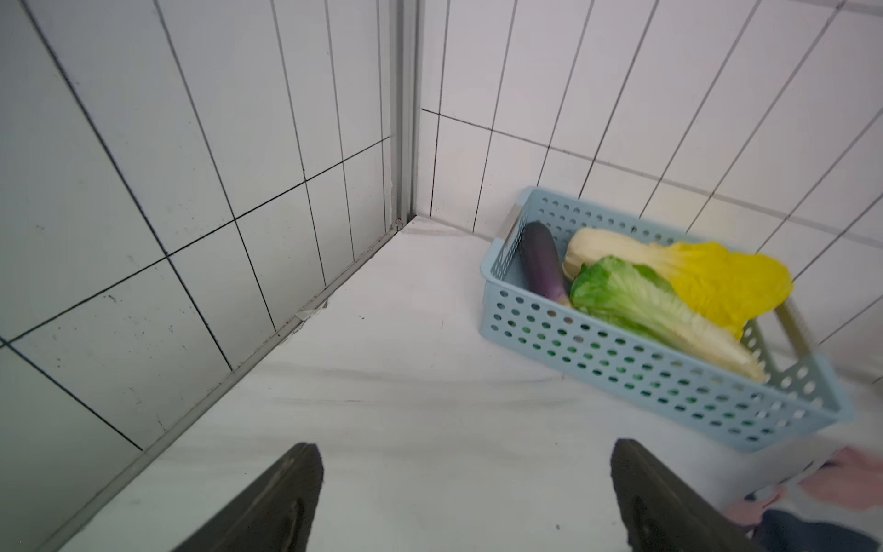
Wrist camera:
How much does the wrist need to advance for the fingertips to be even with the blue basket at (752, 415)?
approximately 11.0 cm

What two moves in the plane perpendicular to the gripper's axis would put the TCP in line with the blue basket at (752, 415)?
24.4 cm to the right; 11.6 cm down

